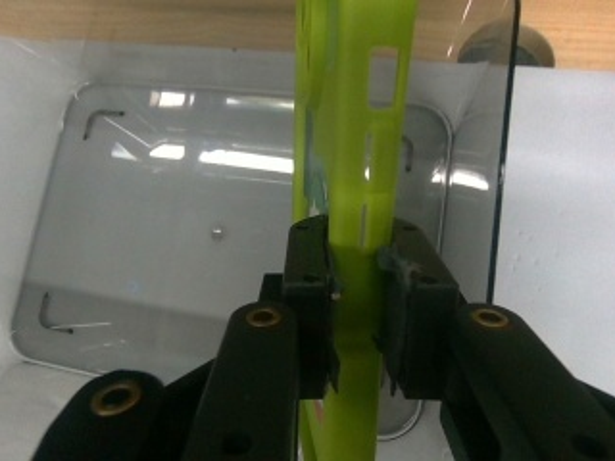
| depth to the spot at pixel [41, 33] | 10.4 inches. |
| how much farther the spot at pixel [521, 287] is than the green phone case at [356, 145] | 4.2 inches. |
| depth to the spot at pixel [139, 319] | 8.7 inches. |
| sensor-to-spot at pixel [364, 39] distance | 3.1 inches. |
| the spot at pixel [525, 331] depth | 2.7 inches. |
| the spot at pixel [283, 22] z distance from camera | 9.3 inches. |
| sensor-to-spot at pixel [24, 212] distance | 9.6 inches. |
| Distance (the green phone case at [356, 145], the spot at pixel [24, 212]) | 9.4 inches. |
